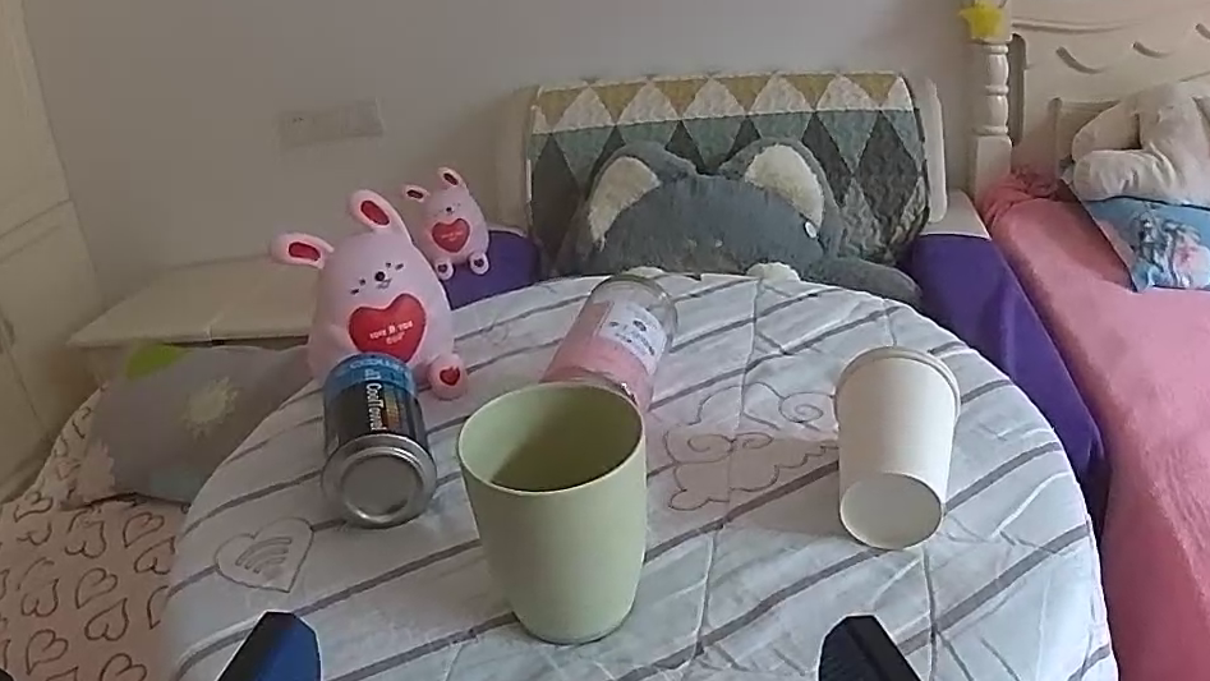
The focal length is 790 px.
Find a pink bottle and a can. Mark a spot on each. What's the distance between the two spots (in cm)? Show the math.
Pink bottle: at (620, 340), depth ≈ 47.7 cm
Can: at (377, 436), depth ≈ 42.2 cm
Offset across the image ≈ 14.7 cm
Depth offset = 47.7 − 42.2 = 5.5 cm
Total distance = √(offset across the image² + depth offset²) = √(14.7² + 5.5²) = 15.7 cm
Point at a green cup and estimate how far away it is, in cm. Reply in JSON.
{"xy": [556, 512], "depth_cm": 29.8}
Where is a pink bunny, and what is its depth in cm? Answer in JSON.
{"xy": [383, 302], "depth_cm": 54.7}
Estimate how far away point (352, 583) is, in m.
0.403
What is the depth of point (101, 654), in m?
0.963
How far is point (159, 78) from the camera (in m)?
1.617
